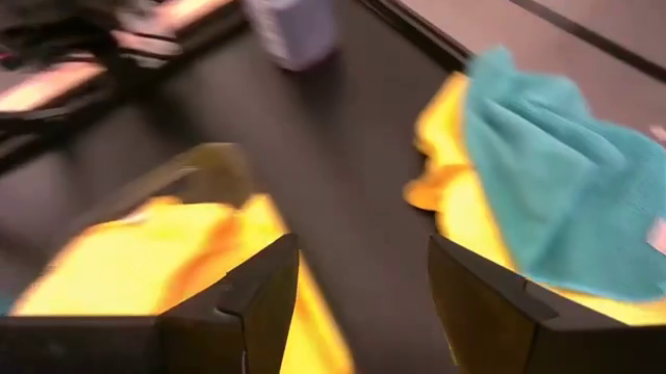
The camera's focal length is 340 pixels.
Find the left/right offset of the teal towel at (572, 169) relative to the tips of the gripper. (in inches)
Looks like 6.5 in to the right.
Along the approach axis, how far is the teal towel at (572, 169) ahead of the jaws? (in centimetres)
Looks like 14.0 cm.
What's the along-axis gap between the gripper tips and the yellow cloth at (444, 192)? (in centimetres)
18.5 cm ahead.
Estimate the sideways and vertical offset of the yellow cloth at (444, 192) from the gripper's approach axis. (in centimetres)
Move the gripper 8.9 cm to the right and 5.3 cm down.
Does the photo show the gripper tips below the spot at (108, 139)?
Yes.
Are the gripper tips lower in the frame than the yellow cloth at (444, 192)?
Yes.
